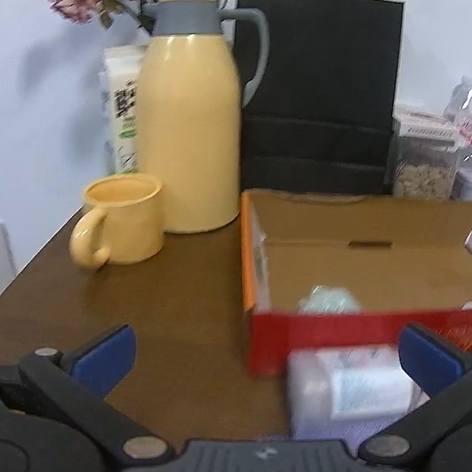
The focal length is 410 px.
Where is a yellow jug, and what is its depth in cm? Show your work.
Location: (188, 106)
Opposite edges: (136, 104), (240, 113)
Span in the image = sqrt((240 - 136)**2 + (113 - 104)**2) = 104 px
Real span ~ 12.9 cm
Depth = focal length * real span / span in the image = 410 * 12.9 / 104 = 50.9 cm
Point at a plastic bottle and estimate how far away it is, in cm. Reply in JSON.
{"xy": [462, 111], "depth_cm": 66.5}
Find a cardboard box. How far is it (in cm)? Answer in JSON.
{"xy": [431, 263], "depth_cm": 48.9}
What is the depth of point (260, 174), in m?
0.649
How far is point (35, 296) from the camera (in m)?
0.385
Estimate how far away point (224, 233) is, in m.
0.533
